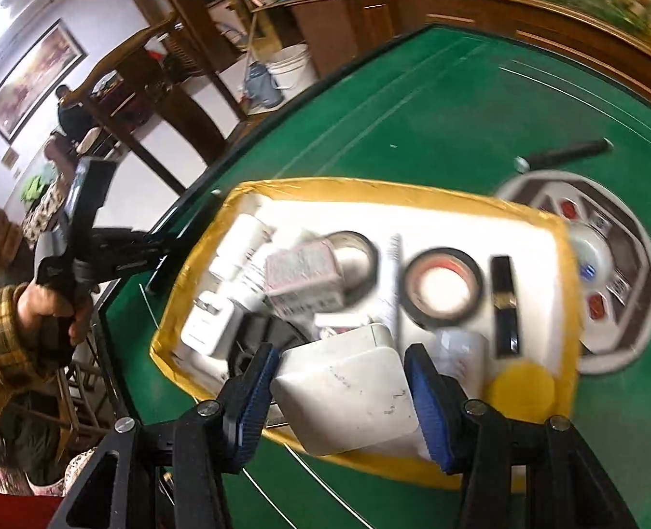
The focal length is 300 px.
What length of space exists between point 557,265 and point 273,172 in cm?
30.2

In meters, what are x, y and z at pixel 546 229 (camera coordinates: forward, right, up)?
(0.181, 0.169, 0.029)

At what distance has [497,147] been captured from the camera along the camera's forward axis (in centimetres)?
25.1

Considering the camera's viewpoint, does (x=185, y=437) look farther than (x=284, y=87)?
No

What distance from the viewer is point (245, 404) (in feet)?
0.255

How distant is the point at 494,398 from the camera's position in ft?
0.444

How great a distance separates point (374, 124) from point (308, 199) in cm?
13.6

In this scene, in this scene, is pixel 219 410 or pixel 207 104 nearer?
pixel 219 410

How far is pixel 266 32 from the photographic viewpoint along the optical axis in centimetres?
159.3

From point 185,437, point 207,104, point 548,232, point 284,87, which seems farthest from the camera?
point 207,104

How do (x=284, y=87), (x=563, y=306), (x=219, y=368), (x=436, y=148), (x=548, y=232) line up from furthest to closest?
(x=284, y=87)
(x=436, y=148)
(x=219, y=368)
(x=548, y=232)
(x=563, y=306)

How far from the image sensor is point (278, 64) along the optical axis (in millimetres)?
1562

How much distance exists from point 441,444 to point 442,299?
142 mm

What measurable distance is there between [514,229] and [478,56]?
356 millimetres

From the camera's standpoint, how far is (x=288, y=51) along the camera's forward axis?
1604 mm

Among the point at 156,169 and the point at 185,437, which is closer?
the point at 185,437

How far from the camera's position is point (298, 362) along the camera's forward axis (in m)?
0.106

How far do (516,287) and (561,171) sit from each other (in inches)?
6.05

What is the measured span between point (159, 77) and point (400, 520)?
988 millimetres

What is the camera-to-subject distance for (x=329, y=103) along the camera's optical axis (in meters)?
0.370

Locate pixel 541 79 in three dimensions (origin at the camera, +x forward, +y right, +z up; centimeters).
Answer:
(28.1, 30.6, 27.3)

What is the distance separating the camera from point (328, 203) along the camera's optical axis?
10.39 inches

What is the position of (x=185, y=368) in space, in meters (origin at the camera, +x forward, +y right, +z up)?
(0.210, -0.114, -0.082)
